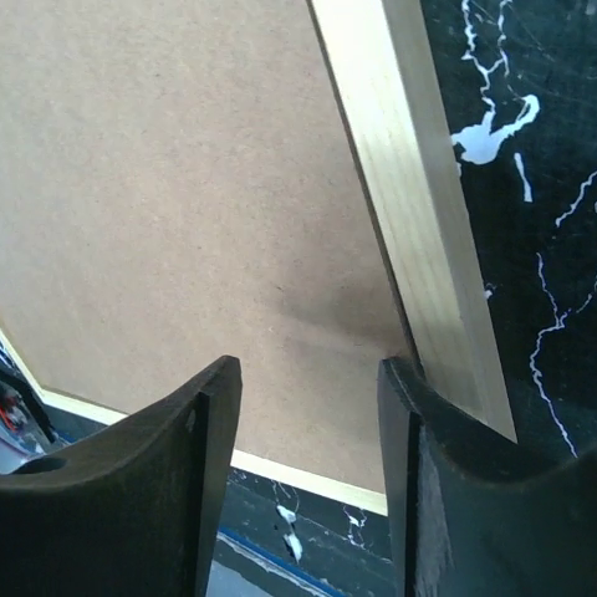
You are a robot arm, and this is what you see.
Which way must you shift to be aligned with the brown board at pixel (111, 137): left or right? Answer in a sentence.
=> Aligning the TCP with the brown board at pixel (111, 137) requires a shift to the left.
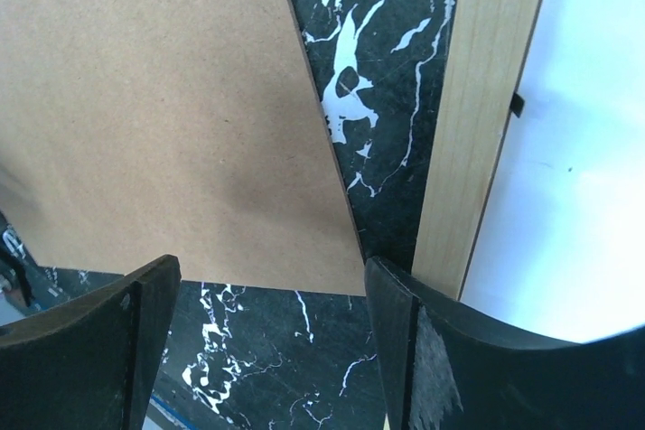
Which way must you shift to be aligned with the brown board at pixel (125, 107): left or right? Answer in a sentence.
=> Aligning the TCP with the brown board at pixel (125, 107) requires a shift to the left.
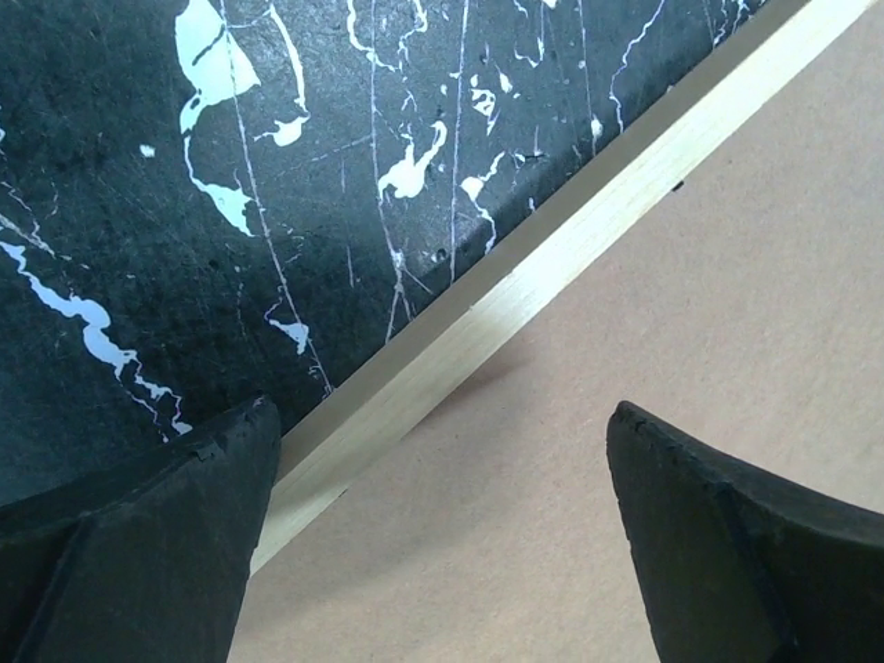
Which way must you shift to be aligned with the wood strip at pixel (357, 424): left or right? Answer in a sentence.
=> Aligning the TCP with the wood strip at pixel (357, 424) requires a shift to the left.
